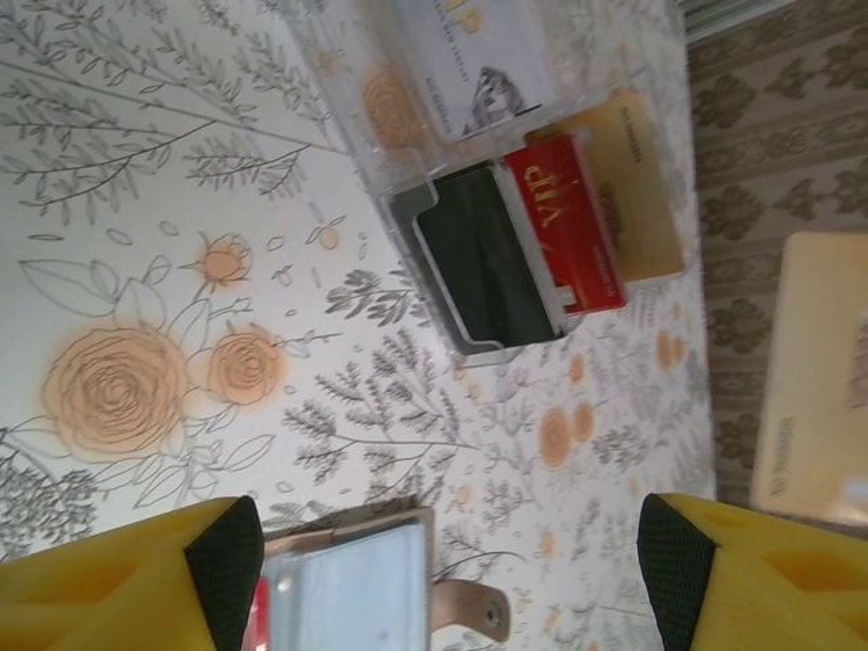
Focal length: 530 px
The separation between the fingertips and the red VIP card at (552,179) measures 7.1 inches.
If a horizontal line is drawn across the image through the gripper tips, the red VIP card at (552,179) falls above it.
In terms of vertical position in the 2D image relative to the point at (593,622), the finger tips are further up.
